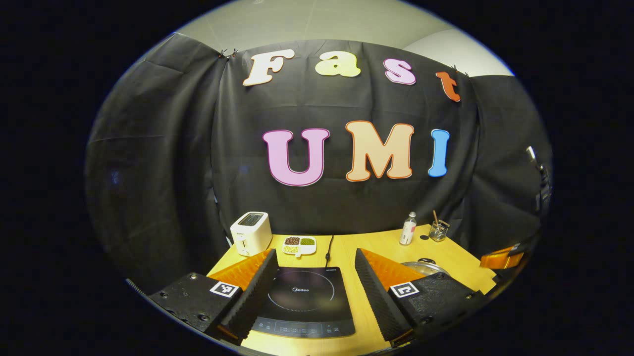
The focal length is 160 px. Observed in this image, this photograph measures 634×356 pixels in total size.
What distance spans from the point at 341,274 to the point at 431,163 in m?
0.718

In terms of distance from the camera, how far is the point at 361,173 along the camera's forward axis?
0.683 metres

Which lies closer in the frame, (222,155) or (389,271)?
(389,271)

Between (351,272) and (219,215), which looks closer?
(351,272)

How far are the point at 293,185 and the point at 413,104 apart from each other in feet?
2.507

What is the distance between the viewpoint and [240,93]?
25.24 inches

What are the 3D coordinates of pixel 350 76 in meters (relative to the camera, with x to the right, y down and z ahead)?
(0.162, -0.577, 0.594)

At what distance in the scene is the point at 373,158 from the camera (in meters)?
0.660

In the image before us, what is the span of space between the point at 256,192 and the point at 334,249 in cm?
48.5

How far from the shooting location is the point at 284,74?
60.7cm

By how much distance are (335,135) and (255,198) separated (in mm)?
513

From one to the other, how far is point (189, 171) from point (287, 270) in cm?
67.3

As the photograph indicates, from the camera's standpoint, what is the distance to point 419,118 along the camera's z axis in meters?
0.608

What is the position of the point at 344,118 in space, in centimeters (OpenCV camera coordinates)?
(12.3, -31.6, 63.9)

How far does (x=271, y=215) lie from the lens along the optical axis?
2.519ft

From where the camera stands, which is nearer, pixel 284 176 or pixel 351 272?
pixel 351 272

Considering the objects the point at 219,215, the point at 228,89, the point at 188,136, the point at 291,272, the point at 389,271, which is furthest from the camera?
the point at 219,215

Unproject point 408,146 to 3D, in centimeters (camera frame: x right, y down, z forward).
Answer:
(43.2, -19.0, 63.9)

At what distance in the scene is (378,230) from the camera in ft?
2.522

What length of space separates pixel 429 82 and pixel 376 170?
0.721 m

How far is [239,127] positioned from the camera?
683mm

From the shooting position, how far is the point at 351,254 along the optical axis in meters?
0.604

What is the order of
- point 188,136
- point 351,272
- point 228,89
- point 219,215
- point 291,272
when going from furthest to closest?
1. point 219,215
2. point 228,89
3. point 188,136
4. point 351,272
5. point 291,272
